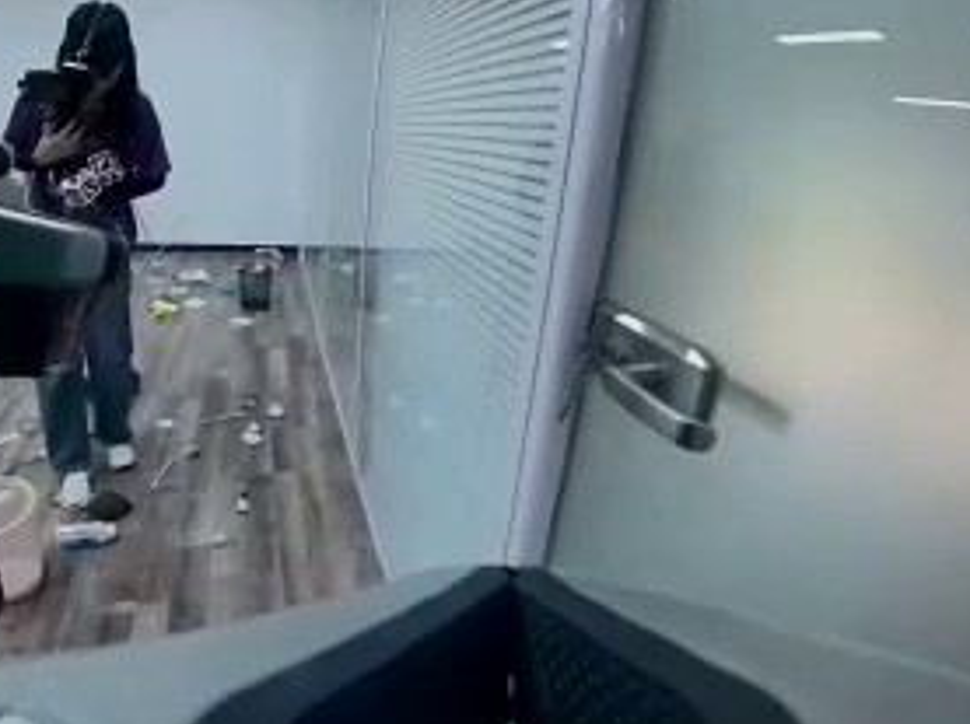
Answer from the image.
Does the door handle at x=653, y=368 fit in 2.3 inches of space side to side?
no
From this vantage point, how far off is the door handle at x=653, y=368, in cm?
Roughly 44.5 centimetres from the viewpoint.
